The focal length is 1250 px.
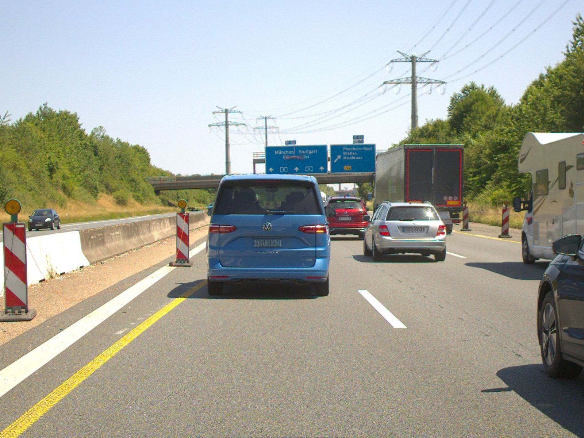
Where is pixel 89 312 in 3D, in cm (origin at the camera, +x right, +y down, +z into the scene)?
(-261, 120, 1617)

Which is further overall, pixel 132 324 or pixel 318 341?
pixel 132 324

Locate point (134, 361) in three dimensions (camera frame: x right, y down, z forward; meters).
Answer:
(-1.45, 1.30, 11.51)

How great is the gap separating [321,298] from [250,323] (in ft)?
12.1

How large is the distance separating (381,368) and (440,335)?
2.58 meters

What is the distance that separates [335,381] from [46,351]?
132 inches

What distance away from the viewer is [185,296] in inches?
747

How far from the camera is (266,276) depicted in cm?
1834

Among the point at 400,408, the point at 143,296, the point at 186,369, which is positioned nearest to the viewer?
the point at 400,408

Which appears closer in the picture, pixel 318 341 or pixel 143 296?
pixel 318 341

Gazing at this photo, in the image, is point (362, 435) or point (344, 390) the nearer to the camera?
point (362, 435)

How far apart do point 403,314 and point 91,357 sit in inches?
225

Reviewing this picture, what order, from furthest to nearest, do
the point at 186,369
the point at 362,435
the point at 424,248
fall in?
the point at 424,248, the point at 186,369, the point at 362,435

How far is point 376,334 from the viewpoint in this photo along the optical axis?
13.8m

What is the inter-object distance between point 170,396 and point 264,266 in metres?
8.96

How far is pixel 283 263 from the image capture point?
18.4 m

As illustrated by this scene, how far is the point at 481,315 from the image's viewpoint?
16.1 m

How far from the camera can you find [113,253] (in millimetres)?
30895

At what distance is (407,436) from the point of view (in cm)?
803

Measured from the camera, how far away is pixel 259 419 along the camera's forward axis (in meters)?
8.49

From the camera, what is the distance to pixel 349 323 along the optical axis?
598 inches

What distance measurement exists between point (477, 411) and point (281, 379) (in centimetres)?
213

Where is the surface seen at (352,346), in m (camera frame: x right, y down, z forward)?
(0.61, 1.30, 12.78)
